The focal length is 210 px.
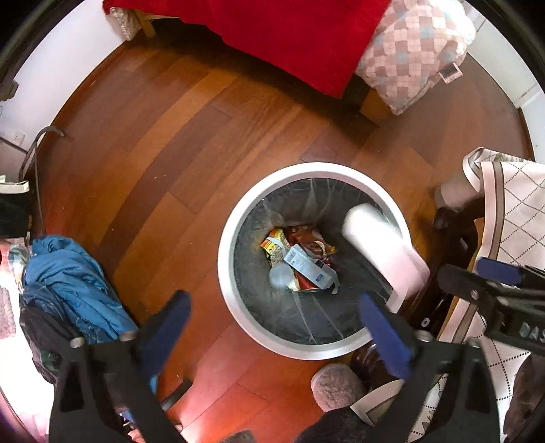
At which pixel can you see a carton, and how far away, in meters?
(306,266), 0.395 meters

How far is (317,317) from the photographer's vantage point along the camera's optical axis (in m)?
0.31

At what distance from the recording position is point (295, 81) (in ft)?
1.82

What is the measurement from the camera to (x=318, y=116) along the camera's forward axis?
535 millimetres

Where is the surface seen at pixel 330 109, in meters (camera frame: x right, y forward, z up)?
(0.169, 0.538, 0.365)

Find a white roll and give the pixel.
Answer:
(385, 252)

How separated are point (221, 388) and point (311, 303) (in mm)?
379

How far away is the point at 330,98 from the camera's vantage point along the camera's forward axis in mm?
544

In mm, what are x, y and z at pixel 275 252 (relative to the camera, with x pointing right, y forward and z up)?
(2, 401, -41)

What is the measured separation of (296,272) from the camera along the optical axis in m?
0.43

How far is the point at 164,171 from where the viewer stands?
521 mm

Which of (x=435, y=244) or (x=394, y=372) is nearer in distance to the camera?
(x=394, y=372)

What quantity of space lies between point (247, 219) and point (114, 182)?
57.0 cm

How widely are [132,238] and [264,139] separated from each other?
0.47 metres

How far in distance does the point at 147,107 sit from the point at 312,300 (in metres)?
0.81

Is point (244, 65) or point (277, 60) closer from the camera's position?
point (277, 60)

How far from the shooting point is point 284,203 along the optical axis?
309 millimetres

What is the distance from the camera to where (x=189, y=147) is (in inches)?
20.82

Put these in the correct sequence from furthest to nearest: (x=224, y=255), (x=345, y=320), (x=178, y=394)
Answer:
(x=178, y=394)
(x=345, y=320)
(x=224, y=255)
